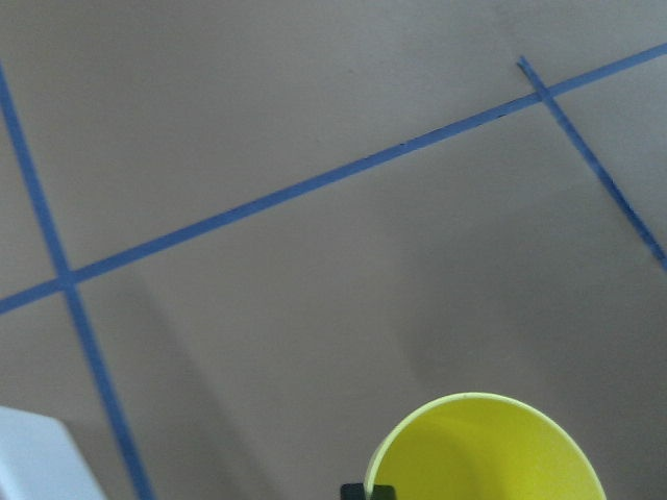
The range from the camera to point (90, 306) is 363mm.
From the look of it, point (1, 270) is 373mm from the camera.
In this image, the depth of point (231, 279) is roughly 368mm.
The distance from the camera to point (480, 29) is 437mm.
Point (90, 306) and point (231, 279) sit about 107mm from each other.
